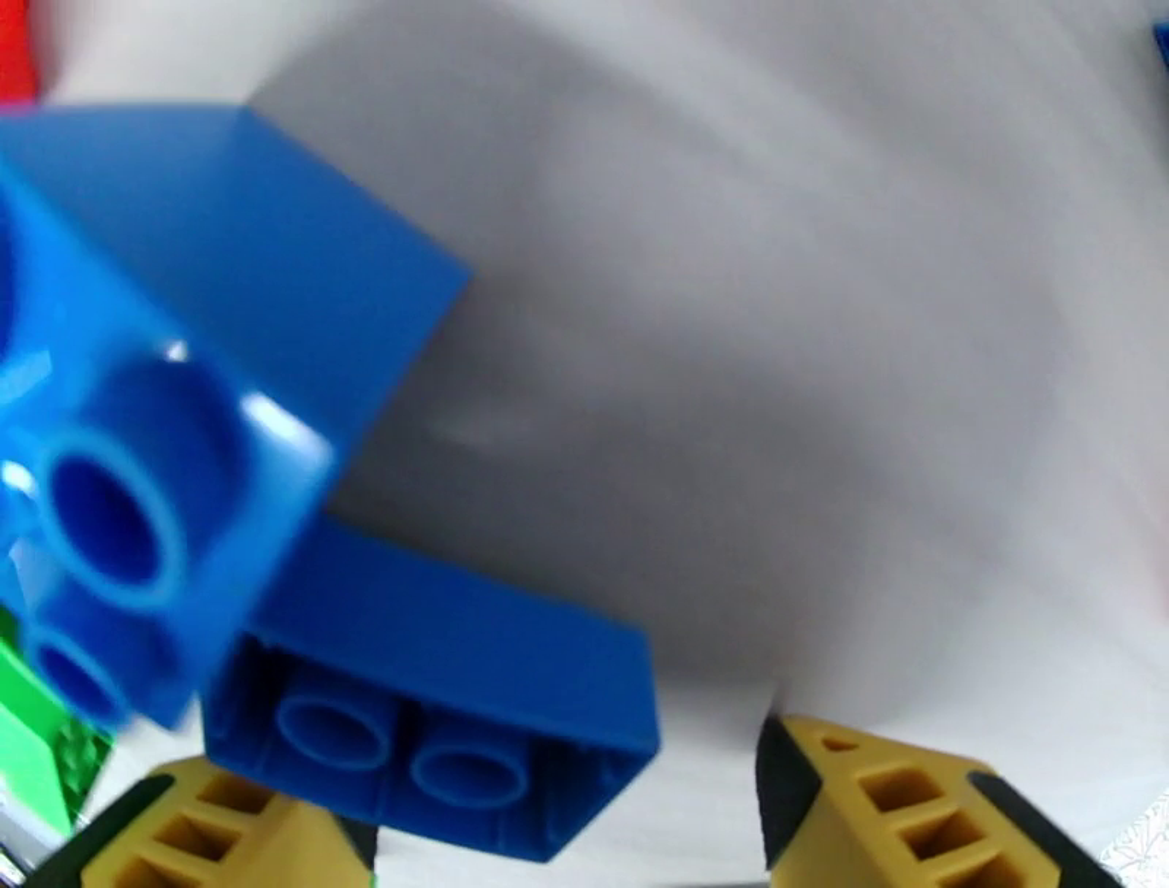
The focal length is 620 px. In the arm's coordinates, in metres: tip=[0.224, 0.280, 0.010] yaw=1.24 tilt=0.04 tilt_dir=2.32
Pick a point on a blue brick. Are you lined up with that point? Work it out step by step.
Blue brick: at (408, 691)
Spot straight below the gripper: (596, 751)
Gap right in the picture ≈ -0.017 m
Gap up in the picture ≈ 0.043 m
Picture right, in the arm's axes = (cos(yaw), sin(yaw)) = (cos(1.24), sin(1.24)) = (0.325, 0.946)
Picture up, in the arm's axes = (-sin(yaw), cos(yaw)) = (-0.946, 0.325)
Move = gap right × picture right + gap up × picture up = -0.017 × (0.325, 0.946) + 0.043 × (-0.946, 0.325) = (-0.046, -0.002) m
New position = tip + move = (0.224, 0.280) + (-0.046, -0.002) = (0.178, 0.278) m
Length of the move = √((-0.046)² + (-0.002)²) = 0.046 m
Lined up (within 0.02 m)? 0.046 ≥ 0.02, so no
